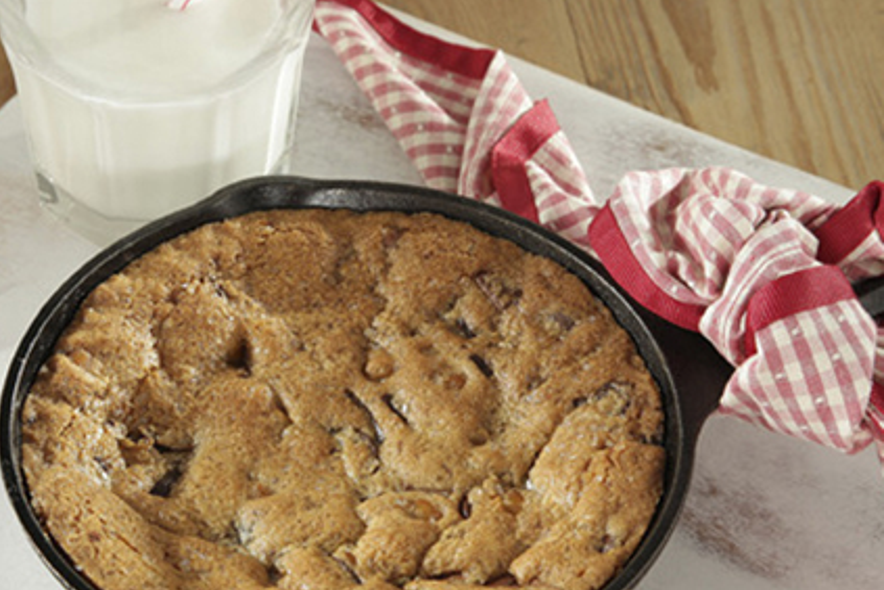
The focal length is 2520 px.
The baked cookie crust has a depth from the camera of 60.7 centimeters.
From the viewpoint of this photo, the milk is 64.2 centimeters away.
Along the camera's viewing axis, pixel x=132, y=377 is 61.1 centimeters out.
The depth of pixel x=310, y=480 is 59.8 centimeters.
Between the baked cookie crust located at x=347, y=442 and the milk located at x=151, y=74, the distance is 11.1 centimeters.
Measured from the camera, pixel x=314, y=291 is 63.5 centimeters away.
